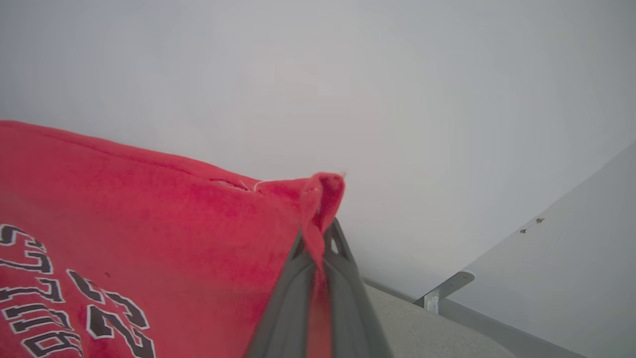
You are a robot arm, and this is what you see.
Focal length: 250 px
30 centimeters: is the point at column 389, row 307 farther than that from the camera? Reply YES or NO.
YES
